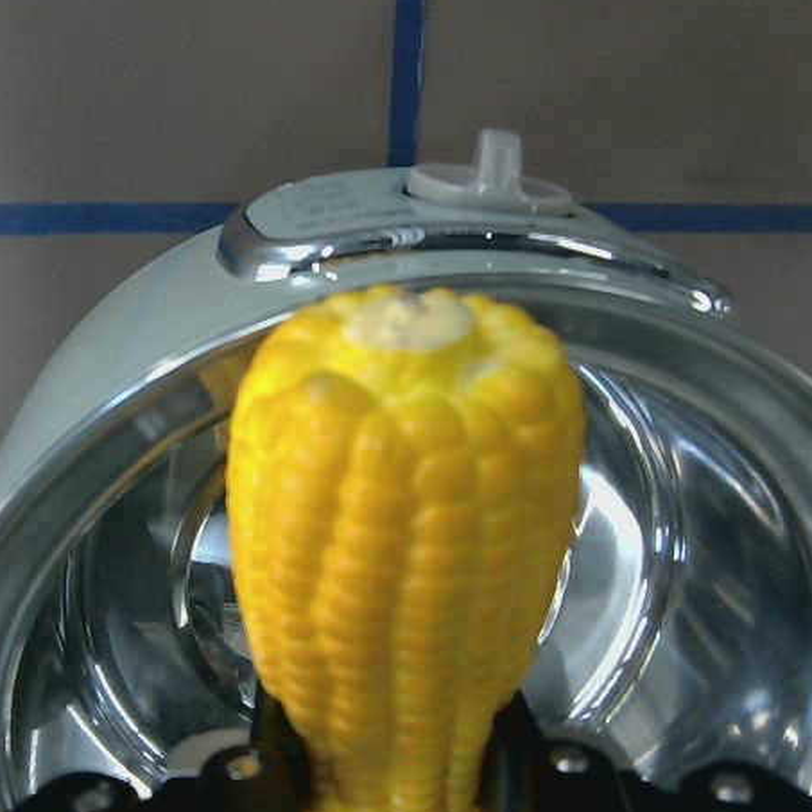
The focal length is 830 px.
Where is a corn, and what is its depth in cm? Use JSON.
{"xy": [404, 459], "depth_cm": 9.8}
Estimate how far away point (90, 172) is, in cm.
26.5
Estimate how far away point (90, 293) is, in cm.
27.7
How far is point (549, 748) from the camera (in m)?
0.116
